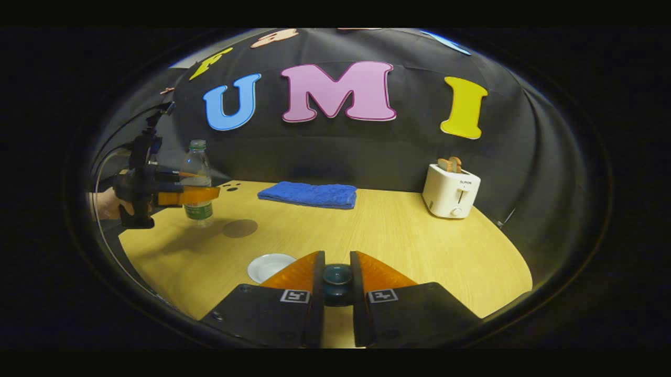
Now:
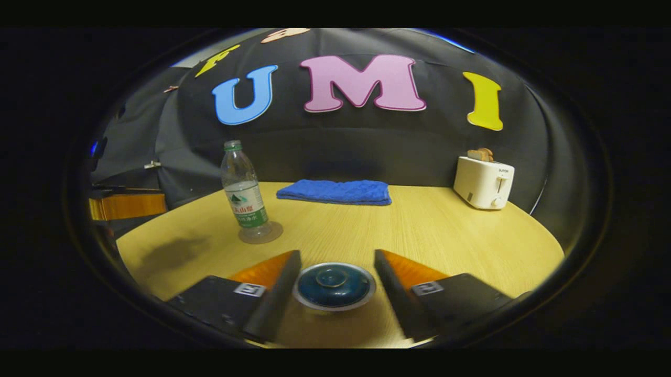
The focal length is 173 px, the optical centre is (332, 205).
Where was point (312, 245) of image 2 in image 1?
[275, 242]
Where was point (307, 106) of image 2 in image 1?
[285, 116]
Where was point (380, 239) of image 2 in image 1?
[330, 240]
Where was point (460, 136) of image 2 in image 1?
[431, 145]
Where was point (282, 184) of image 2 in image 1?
[266, 185]
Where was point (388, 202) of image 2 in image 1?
[350, 206]
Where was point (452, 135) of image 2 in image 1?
[422, 143]
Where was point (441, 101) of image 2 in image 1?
[414, 109]
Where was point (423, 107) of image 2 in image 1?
[393, 116]
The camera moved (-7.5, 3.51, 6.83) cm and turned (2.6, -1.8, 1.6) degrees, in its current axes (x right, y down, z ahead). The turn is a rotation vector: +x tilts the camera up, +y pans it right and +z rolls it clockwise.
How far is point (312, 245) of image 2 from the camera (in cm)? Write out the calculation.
Same point in image 1: (275, 242)
Lens distortion: too large to triangulate
Depth ~ 28.4 cm
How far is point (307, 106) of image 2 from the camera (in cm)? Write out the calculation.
Same point in image 1: (285, 116)
Lens distortion: too large to triangulate
Depth ~ 47.4 cm
